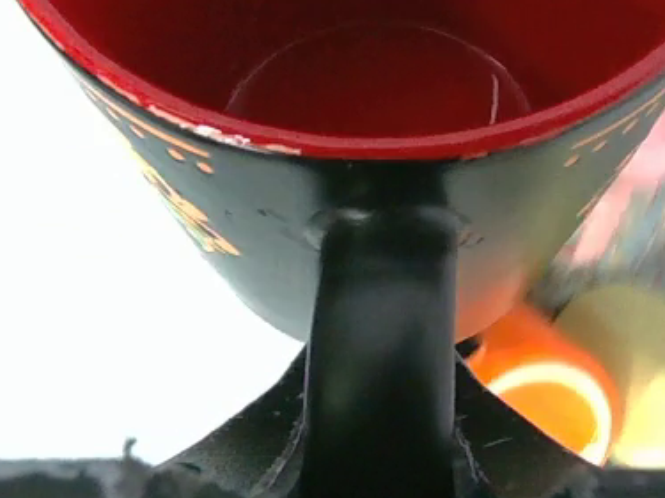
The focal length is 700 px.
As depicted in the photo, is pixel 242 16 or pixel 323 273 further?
pixel 242 16

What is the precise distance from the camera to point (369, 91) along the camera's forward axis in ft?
0.535

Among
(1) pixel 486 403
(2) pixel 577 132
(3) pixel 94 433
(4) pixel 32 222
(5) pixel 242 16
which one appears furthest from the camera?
(3) pixel 94 433

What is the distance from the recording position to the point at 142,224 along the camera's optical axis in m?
0.311

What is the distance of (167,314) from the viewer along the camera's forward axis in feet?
1.060

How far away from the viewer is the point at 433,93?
0.162m

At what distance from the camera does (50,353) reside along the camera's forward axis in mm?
318

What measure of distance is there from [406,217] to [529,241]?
1.08 inches

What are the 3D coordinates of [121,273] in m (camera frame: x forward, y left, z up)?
(0.315, 0.093, -0.011)

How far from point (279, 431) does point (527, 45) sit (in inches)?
4.24

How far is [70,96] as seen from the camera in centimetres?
29.4

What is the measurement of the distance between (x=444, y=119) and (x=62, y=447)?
0.258 meters

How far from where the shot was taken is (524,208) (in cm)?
8.9

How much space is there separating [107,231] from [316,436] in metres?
0.249

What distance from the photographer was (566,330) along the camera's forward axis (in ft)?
1.114

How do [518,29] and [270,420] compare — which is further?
[518,29]

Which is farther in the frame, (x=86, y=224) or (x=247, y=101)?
(x=86, y=224)

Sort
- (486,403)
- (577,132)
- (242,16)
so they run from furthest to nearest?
(242,16) > (486,403) > (577,132)

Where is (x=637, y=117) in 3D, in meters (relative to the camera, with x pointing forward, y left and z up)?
(0.082, -0.037, 0.016)

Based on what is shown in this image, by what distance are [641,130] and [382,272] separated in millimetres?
40

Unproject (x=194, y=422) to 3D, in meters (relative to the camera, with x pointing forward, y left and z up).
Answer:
(0.338, 0.066, -0.084)

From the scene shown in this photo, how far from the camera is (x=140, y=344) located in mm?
324

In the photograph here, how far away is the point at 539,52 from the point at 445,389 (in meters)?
0.097
